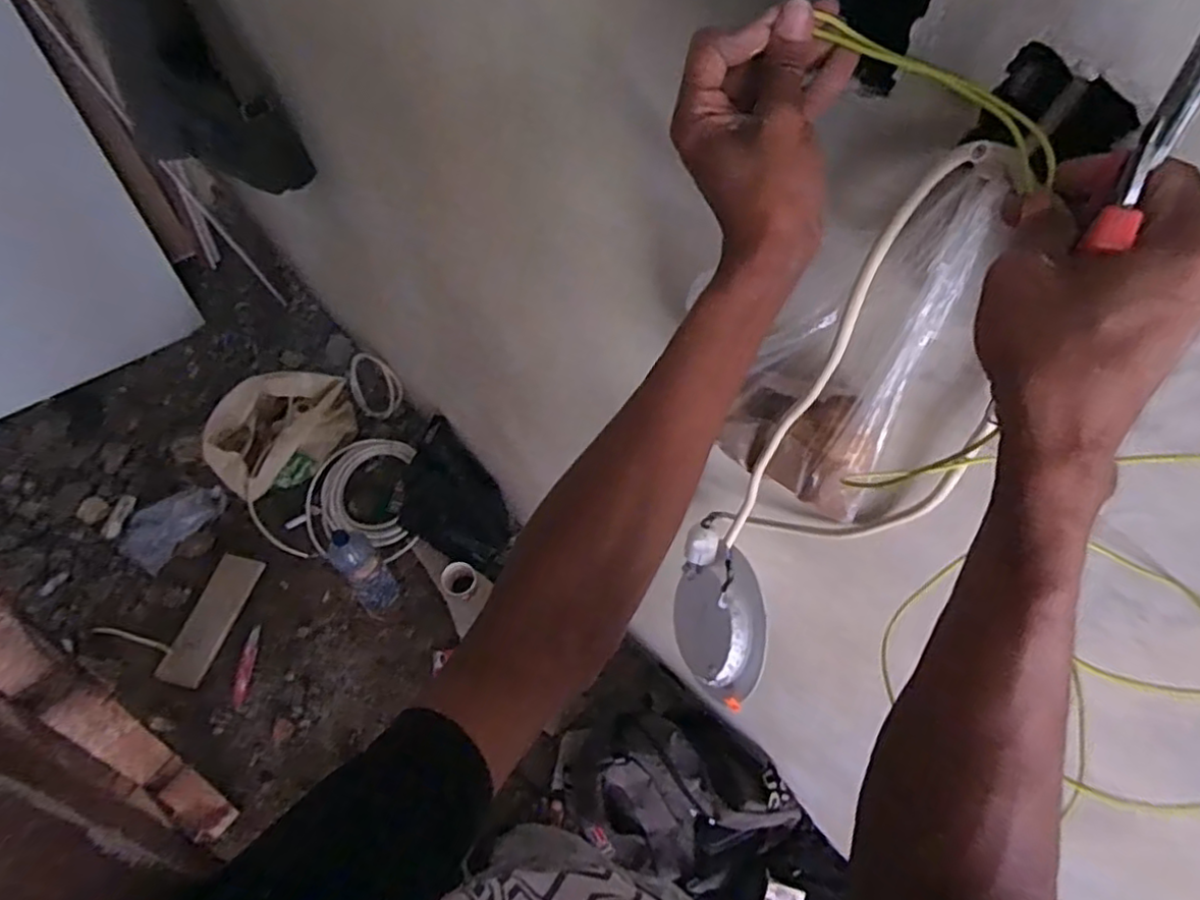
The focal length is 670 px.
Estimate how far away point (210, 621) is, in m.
1.473
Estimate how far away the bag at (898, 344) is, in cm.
44.9
